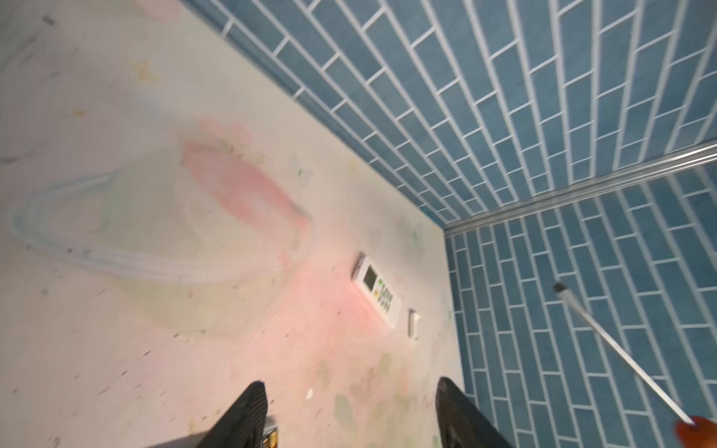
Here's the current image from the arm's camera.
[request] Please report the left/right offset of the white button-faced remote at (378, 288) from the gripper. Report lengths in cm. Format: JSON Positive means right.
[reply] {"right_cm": 5.7}
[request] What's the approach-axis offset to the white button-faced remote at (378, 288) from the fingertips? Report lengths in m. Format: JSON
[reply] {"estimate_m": 0.301}
